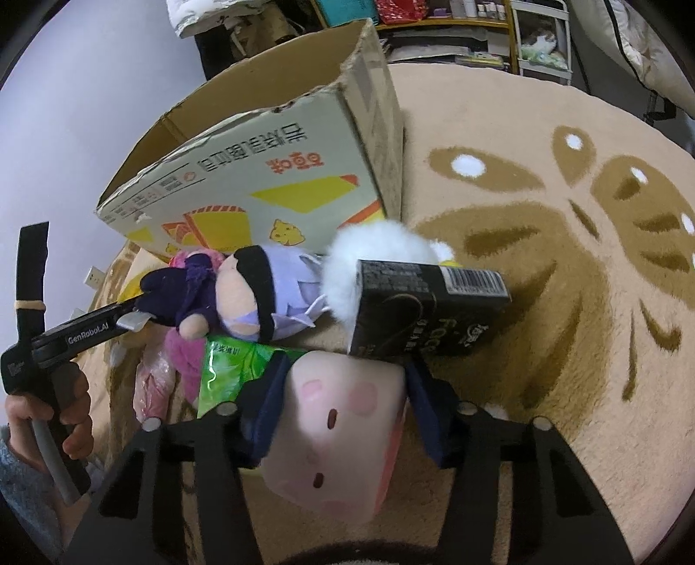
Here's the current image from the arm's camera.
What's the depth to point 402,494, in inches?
About 4.1 in.
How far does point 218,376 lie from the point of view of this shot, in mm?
About 112 mm.
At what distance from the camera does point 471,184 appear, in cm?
About 16.7 cm.
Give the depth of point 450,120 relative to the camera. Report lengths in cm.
About 20.8 cm.
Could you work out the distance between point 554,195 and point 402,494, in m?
About 0.210 m.
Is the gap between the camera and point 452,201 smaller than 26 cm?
Yes.
